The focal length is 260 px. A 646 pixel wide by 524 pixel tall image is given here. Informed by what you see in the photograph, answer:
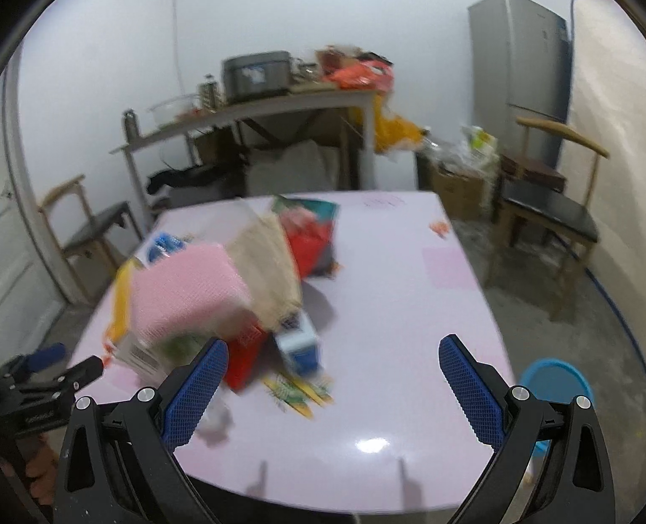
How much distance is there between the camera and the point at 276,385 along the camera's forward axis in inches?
8.94

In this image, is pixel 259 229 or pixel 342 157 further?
pixel 342 157

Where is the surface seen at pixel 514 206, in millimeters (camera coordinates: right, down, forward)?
(632, -190, 674)

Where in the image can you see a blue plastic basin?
(555, 383)

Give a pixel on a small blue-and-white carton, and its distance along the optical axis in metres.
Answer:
(301,350), 0.214 metres

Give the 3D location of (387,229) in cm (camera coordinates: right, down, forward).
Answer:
(11.1, -5.6, 43.6)

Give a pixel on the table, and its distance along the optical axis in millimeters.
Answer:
[412, 329], 266 millimeters

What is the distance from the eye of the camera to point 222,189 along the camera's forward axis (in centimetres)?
115.5

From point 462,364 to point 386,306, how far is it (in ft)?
0.726

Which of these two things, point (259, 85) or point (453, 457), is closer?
point (453, 457)

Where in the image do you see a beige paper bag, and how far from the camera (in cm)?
(269, 266), 27.5 cm

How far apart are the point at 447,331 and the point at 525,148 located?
1.021m

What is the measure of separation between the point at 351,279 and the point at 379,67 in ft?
2.891

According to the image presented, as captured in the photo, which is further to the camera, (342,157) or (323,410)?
(342,157)

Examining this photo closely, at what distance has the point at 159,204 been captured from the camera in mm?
1579

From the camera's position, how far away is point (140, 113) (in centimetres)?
138.6

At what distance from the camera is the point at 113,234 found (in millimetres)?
1334

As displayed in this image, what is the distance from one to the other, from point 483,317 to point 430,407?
0.457 ft

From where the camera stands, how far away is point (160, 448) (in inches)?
1.63

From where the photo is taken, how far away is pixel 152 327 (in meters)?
0.166

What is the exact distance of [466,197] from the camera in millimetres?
1265
